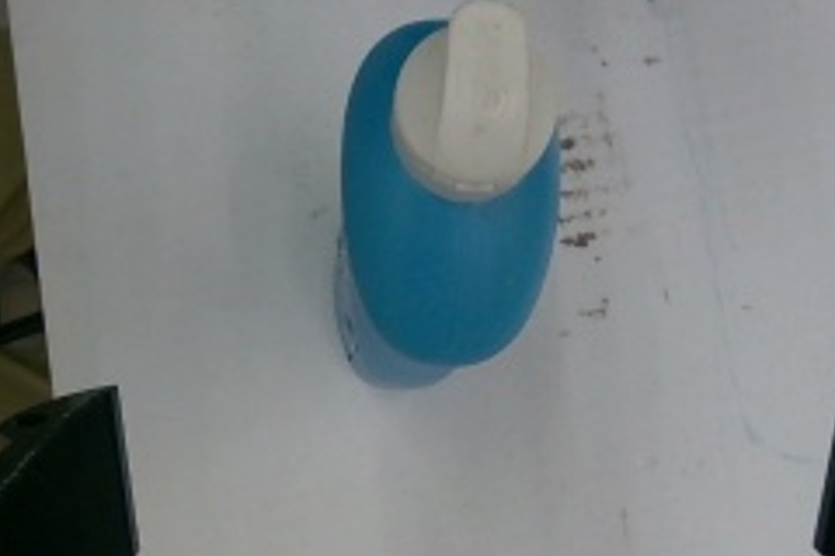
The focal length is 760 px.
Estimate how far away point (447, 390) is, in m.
0.335
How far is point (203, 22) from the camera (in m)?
0.340
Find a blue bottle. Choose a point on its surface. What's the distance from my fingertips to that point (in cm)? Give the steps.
Where the fingertips would meet: pixel (452, 411), depth ~ 11.2 cm
Blue bottle: pixel (450, 105), depth ~ 14.3 cm
Forward = object depth - fingertip depth = 14.3 - 11.2 = 3.1 cm
Right of the fingertips ~ 0.2 cm
Down from the fingertips ~ -5.6 cm
Distance = sqrt(forward**2 + right**2 + down**2) = sqrt(3.1**2 + 0.2**2 + (-5.6)**2) = 6.4 cm
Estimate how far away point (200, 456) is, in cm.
32.4
